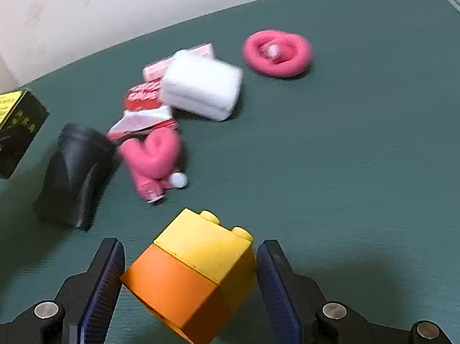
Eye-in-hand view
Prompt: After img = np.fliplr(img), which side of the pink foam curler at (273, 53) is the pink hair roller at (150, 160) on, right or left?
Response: right

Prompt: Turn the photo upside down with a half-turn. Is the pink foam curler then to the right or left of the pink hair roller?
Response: left

